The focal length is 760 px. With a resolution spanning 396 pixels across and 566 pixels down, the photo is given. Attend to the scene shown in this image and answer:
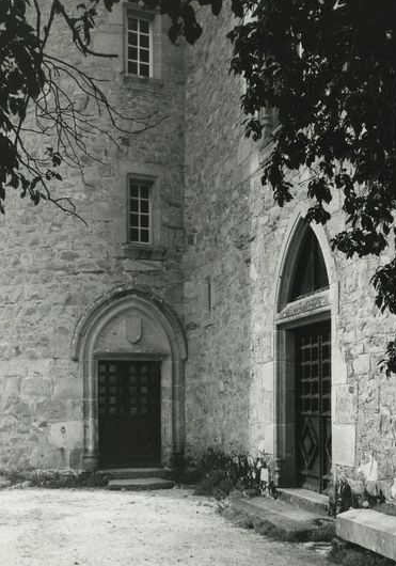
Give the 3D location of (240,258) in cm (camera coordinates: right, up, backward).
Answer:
(55, 31, -978)

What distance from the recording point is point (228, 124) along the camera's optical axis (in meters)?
10.3

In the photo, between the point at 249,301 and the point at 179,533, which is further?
the point at 249,301

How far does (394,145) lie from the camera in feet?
11.2

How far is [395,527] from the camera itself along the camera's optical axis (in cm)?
503

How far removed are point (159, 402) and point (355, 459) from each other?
5.21 metres

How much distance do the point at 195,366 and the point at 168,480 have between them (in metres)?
1.67

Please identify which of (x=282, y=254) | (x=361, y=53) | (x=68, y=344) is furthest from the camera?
(x=68, y=344)

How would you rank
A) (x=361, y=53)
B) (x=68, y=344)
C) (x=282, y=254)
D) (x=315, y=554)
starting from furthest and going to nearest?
(x=68, y=344)
(x=282, y=254)
(x=315, y=554)
(x=361, y=53)

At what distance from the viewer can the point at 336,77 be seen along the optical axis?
3.41 meters

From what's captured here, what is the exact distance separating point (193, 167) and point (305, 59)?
816 cm

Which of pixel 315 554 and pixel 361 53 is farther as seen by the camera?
pixel 315 554

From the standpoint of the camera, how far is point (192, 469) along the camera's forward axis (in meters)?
10.8

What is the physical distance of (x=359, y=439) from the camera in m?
6.57

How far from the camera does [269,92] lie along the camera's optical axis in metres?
3.43

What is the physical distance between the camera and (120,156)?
11303 millimetres

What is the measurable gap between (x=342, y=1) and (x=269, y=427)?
20.4 feet

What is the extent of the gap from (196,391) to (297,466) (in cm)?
290

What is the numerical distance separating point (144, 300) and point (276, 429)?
3.53 m

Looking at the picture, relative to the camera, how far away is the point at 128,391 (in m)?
11.3

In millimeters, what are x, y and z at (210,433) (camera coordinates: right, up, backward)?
(176, -2066, -10520)

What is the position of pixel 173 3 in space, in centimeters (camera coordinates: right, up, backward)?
(-10, 115, -313)
